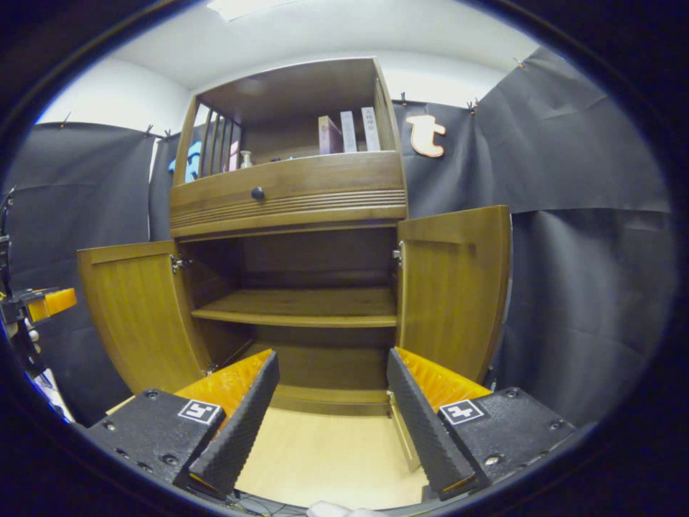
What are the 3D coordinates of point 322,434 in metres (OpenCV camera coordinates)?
(-0.049, 0.530, 0.435)

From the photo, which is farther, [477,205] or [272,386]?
[477,205]

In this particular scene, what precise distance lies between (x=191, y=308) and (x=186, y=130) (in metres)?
0.591

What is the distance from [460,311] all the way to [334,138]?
0.667 metres

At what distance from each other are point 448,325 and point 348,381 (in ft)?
1.638

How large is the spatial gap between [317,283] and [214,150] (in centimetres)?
66.5

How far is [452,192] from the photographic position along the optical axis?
2.975 ft

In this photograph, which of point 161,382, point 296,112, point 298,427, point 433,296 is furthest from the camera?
point 296,112

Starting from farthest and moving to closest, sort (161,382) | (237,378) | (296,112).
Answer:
1. (296,112)
2. (161,382)
3. (237,378)

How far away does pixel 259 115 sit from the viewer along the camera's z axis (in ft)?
2.287

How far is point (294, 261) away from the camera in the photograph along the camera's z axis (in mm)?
797

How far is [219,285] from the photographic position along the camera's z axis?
25.59 inches

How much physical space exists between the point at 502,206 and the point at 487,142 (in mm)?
1130

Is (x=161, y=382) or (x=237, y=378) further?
(x=161, y=382)

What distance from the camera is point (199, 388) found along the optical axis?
0.081 metres

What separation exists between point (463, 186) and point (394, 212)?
2.418 ft

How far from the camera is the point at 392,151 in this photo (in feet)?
1.303

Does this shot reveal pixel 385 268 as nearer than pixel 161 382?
No

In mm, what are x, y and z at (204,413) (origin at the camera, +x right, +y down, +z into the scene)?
(-54, 69, 56)

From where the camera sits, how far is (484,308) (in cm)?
16.0

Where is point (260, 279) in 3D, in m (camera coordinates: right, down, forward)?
(-0.313, 0.089, 0.806)

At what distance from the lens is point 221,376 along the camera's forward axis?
98 mm

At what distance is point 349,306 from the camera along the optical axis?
552 millimetres
